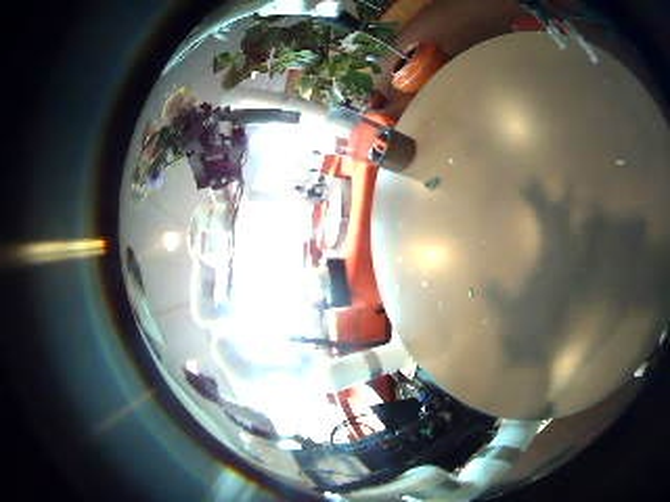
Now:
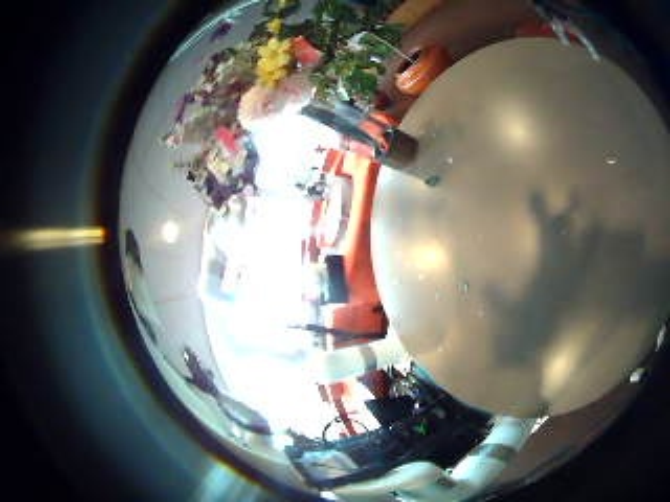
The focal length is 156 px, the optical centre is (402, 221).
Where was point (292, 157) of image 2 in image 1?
[290, 161]
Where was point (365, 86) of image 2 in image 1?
[360, 86]
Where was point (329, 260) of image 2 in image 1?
[331, 263]
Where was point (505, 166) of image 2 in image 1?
[507, 165]
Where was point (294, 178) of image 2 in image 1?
[293, 181]
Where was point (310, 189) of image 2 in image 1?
[310, 191]
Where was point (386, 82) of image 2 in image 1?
[381, 81]
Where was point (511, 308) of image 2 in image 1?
[516, 310]
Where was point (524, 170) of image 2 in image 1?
[526, 169]
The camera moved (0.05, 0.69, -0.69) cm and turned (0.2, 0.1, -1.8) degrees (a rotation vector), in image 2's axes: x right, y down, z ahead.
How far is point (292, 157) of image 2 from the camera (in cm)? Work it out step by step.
In image 1: (290, 161)
Lens distortion: too large to triangulate
Depth by eye ~ 405.9 cm
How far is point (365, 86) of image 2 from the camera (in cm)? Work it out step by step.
In image 1: (360, 86)
Lens distortion: too large to triangulate
Depth by eye ~ 78.2 cm
